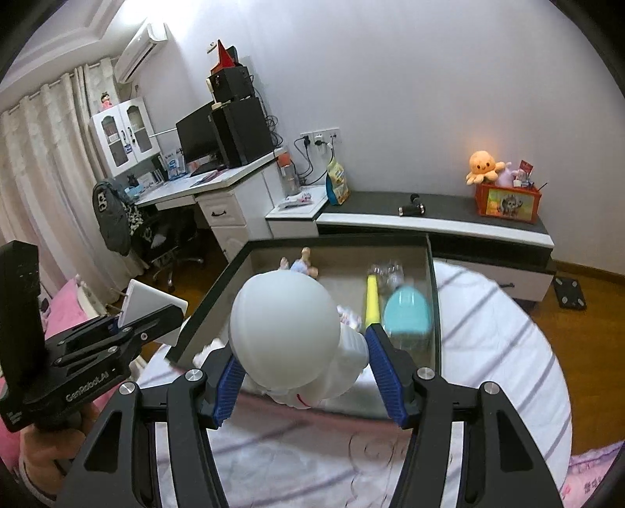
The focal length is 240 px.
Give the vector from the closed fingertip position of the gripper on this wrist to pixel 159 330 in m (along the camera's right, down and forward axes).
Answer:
(-0.105, 0.007, 0.013)

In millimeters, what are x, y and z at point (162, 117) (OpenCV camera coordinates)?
(-1327, -1382, 1587)

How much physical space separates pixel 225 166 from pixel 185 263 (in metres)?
1.117

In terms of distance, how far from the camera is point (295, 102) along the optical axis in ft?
3.711

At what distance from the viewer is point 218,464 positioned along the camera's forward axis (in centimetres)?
16.9

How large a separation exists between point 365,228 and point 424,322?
0.888 meters

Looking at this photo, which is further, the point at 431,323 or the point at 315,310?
the point at 431,323

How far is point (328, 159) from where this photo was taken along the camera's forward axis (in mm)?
1279

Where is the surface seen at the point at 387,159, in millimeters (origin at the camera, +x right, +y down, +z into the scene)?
(423, -576, 1137)

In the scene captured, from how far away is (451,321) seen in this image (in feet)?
0.783

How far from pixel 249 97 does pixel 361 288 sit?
4.281 ft

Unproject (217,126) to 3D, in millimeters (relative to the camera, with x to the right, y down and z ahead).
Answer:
(-477, -746, 1052)

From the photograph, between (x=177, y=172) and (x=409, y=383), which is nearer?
(x=409, y=383)

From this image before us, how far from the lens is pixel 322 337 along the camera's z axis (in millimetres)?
72

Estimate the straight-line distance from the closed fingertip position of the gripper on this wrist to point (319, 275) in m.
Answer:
0.228

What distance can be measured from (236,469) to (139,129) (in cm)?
259.9

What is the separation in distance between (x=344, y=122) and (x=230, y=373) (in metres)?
1.331

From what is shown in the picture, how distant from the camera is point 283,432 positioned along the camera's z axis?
0.194 m

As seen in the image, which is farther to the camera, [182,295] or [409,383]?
[182,295]

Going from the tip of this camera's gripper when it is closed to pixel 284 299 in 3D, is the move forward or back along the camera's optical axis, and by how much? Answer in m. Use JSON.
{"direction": "back", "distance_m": 0.056}

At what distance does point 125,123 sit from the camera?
1448 mm

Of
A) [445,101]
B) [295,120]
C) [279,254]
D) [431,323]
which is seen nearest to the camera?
[431,323]

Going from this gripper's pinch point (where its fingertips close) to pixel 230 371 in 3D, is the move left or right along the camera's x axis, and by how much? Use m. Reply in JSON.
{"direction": "left", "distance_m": 0.030}

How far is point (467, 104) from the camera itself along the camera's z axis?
742 millimetres

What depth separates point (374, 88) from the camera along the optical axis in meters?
0.911

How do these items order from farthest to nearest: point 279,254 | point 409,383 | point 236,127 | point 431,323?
1. point 236,127
2. point 279,254
3. point 431,323
4. point 409,383

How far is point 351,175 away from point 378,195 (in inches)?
7.90
